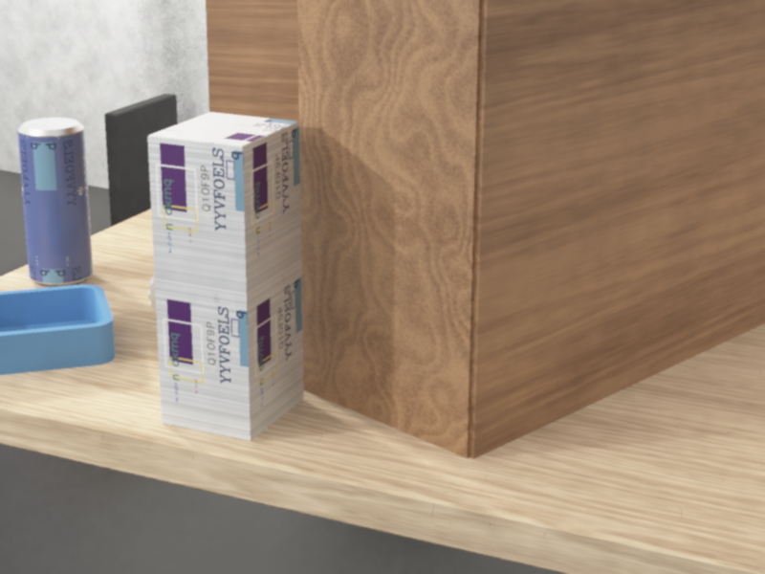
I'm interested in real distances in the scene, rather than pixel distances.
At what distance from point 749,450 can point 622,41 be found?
0.889 feet

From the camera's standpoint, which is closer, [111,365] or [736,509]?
[736,509]

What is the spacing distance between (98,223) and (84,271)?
3111 mm

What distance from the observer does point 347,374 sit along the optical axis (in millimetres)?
972

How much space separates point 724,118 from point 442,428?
310mm

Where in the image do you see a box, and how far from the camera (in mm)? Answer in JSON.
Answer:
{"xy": [228, 272], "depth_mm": 897}

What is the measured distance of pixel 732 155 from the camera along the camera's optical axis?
1.045 m

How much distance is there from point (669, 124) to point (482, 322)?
0.209m

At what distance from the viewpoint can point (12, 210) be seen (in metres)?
4.385

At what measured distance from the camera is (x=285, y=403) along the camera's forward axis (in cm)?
96.8

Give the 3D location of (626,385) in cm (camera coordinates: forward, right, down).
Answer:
(101.6, 17.1, 6.9)

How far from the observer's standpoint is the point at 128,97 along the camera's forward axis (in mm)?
4481

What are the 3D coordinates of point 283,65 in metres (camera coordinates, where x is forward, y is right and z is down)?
(1.270, -0.087, -0.194)

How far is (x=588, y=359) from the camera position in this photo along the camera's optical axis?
0.974 meters

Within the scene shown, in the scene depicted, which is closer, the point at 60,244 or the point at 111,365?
the point at 111,365

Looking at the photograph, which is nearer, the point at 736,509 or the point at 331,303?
the point at 736,509

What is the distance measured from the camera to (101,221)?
4.285 meters

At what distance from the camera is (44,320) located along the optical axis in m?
1.121
